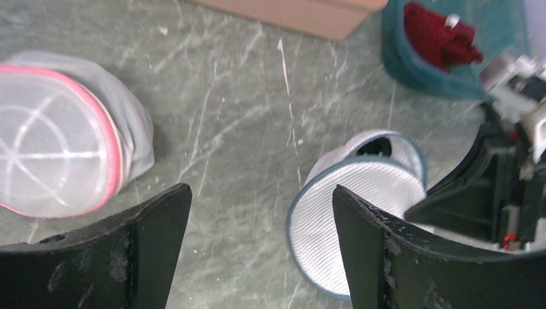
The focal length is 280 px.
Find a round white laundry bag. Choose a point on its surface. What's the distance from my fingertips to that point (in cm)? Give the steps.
Where the fingertips would meet: pixel (260, 188), depth: about 14.9 cm
Round white laundry bag: pixel (76, 128), depth: about 24.8 cm
Forward = object depth - fingertip depth = 24.8 - 14.9 = 9.9 cm
Right of the fingertips: about -17.0 cm
Down from the fingertips: about -4.3 cm
Total distance = sqrt(forward^2 + right^2 + down^2) = sqrt(9.9^2 + (-17.0)^2 + (-4.3)^2) = 20.1 cm
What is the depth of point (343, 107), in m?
0.450
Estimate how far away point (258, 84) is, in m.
0.423
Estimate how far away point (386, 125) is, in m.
0.462
